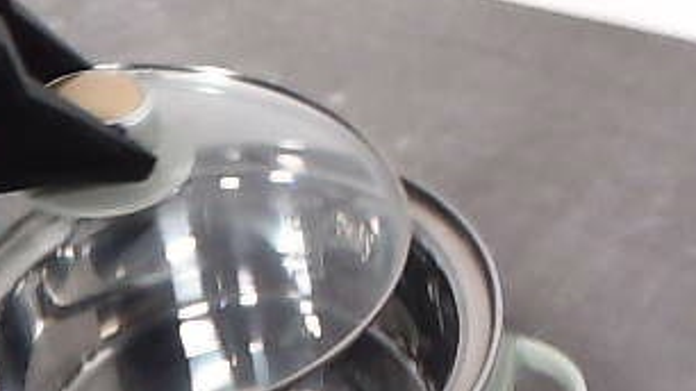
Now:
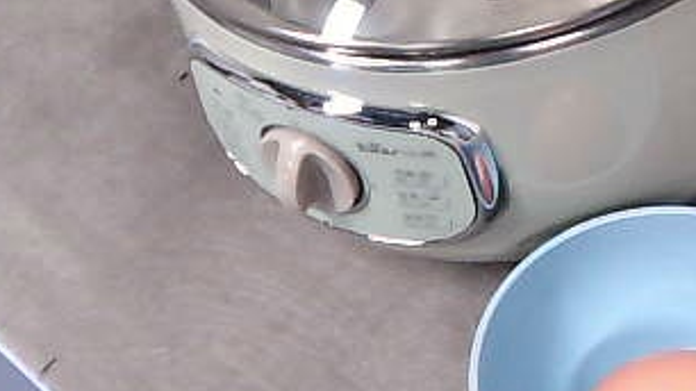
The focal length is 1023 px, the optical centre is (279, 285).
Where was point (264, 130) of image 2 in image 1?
out of view
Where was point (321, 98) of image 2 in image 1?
out of view
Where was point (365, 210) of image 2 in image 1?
out of view
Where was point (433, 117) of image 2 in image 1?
out of view
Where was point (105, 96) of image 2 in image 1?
out of view
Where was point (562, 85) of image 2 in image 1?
out of view
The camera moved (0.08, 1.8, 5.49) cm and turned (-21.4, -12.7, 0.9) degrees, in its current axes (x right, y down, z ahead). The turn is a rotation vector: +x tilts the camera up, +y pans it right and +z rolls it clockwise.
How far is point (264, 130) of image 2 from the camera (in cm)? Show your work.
Match in image 1: out of view, so can't triangulate
Depth ≈ 34.6 cm
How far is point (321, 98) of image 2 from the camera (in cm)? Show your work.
Match in image 1: out of view, so can't triangulate
Depth ≈ 32.0 cm
